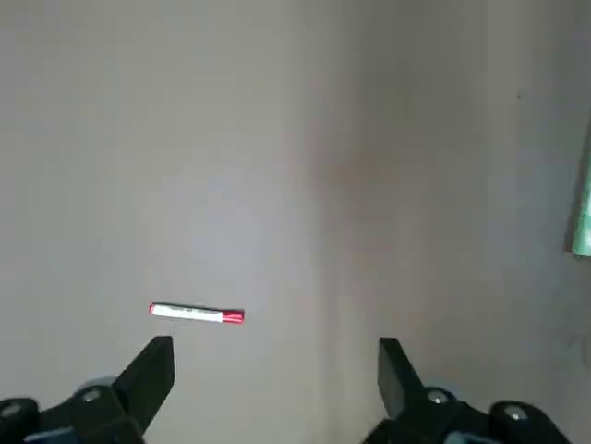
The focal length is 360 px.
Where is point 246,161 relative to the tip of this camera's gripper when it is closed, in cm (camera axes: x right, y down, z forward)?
(-6.4, -14.4, 35.5)

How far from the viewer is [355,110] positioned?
0.498 m

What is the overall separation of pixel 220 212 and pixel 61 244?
0.246m

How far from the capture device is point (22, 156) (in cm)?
50.9

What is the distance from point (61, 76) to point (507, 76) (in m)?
0.615

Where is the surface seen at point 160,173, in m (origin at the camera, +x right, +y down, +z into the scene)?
(-0.197, -0.077, 0.514)

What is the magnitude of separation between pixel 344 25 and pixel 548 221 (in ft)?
1.341

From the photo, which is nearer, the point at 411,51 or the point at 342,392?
the point at 411,51

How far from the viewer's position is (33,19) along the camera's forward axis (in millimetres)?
476

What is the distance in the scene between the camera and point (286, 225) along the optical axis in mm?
528

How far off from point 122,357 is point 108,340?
3.4cm

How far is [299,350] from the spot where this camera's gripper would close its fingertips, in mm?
433

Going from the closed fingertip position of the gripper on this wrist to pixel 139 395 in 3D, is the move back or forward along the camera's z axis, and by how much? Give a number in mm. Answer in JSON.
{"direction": "back", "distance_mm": 43}

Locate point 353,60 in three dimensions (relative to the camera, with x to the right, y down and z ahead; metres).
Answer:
(0.076, -0.227, 0.486)

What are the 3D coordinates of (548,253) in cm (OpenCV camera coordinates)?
(37.9, 4.0, 53.6)

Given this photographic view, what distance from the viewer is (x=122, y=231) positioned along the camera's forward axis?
1.736 ft

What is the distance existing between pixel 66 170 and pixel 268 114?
302mm

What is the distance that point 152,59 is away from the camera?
48.6 cm

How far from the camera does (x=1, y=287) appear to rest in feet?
1.785

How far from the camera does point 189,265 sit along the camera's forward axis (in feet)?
1.766

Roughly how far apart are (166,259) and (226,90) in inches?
10.26

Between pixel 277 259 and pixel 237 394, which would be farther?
pixel 237 394

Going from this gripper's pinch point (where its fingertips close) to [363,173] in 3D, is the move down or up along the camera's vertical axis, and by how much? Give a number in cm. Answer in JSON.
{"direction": "up", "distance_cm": 12.8}

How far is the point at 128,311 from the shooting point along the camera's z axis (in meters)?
0.552
